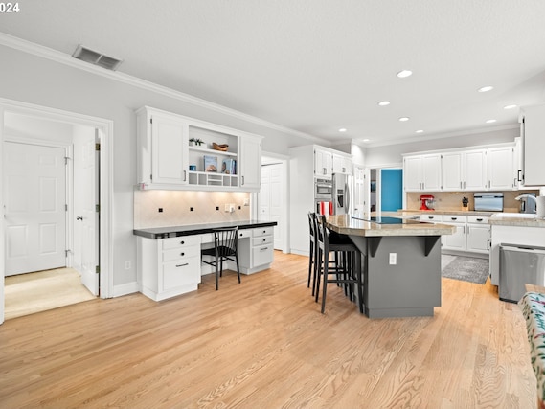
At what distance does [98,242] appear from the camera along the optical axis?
355 centimetres

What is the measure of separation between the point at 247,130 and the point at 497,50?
367cm

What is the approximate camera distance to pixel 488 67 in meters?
3.20

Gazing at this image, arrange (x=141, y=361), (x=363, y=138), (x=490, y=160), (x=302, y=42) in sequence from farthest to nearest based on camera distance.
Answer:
(x=363, y=138), (x=490, y=160), (x=302, y=42), (x=141, y=361)

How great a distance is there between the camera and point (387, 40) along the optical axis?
269 cm

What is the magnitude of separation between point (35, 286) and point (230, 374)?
3.52 meters

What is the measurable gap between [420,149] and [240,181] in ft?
15.6

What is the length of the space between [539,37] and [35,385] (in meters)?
4.99

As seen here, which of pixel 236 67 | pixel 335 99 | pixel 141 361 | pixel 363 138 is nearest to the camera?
pixel 141 361

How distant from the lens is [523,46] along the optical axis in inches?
108

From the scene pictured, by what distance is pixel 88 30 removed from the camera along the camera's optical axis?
8.67 ft

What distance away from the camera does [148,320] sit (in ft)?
9.47

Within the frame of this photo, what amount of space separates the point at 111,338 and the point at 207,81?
308cm

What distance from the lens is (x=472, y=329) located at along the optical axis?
2.55 m

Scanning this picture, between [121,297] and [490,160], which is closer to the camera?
[121,297]

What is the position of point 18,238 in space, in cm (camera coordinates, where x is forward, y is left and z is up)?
(456, 395, -52)

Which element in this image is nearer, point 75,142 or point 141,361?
point 141,361

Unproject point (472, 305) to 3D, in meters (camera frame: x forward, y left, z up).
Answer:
(3.15, -2.29, -1.15)

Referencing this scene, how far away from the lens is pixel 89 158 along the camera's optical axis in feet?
12.6

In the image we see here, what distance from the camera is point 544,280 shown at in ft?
9.98

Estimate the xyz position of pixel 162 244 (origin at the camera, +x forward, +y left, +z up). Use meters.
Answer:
(3.37, 1.29, -0.47)

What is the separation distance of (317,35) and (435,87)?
2138 mm

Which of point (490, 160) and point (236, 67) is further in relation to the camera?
point (490, 160)
